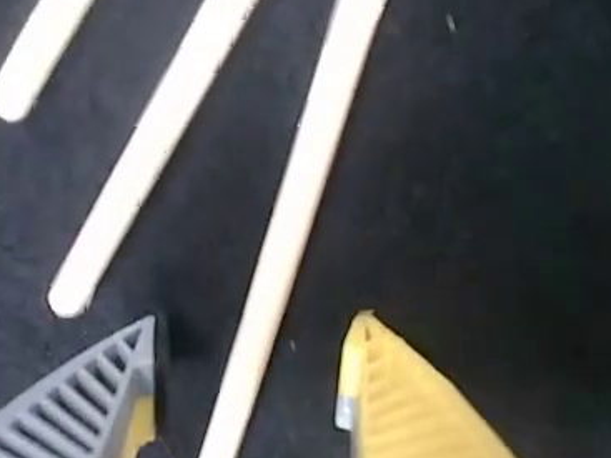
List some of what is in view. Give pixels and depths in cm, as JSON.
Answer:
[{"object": "neighbour stick", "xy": [193, 67], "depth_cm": 11.4}]

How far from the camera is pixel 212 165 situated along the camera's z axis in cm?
11.7

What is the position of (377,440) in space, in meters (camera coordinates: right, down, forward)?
(0.009, 0.028, 0.102)

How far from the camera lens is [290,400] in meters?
0.13

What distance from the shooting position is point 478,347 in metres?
0.13

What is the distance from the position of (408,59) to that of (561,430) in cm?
6.6

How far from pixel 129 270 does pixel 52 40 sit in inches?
1.53

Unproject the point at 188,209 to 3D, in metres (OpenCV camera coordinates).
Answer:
(-0.019, -0.003, 0.120)

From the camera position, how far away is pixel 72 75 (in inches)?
4.45

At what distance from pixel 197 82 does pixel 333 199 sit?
0.03 m

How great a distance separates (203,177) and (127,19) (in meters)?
0.03

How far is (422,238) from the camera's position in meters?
0.12

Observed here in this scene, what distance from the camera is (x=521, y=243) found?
0.12 meters

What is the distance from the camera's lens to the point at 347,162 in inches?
4.64

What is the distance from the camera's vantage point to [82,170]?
0.383ft
